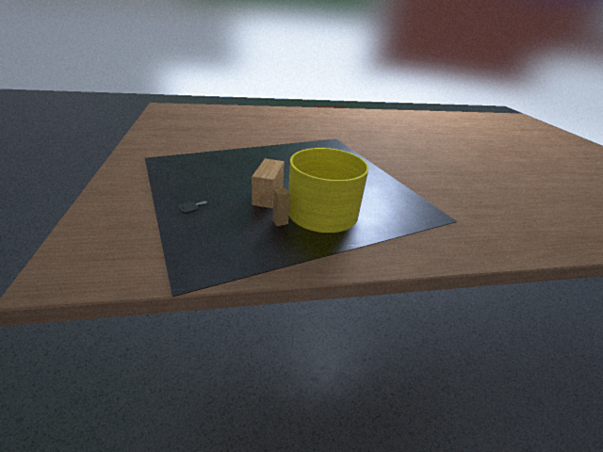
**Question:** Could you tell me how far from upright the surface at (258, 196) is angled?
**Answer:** 0°.

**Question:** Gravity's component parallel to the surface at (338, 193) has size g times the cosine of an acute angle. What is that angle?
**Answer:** 0°.

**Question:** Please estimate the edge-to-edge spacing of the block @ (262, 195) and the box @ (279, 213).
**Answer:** 3.5 centimeters.

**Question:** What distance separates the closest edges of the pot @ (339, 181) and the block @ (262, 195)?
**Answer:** 2.4 centimeters.

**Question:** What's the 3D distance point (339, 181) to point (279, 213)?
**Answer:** 10.9 centimeters.

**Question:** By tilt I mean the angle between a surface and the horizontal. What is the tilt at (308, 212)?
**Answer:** 90°.

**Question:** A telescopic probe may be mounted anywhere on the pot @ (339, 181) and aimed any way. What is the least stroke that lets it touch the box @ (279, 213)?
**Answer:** 1.1 centimeters.

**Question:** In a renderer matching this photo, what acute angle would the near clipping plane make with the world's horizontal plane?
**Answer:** 55°.

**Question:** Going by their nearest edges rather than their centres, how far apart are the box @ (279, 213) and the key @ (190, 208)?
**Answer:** 12.4 centimeters.

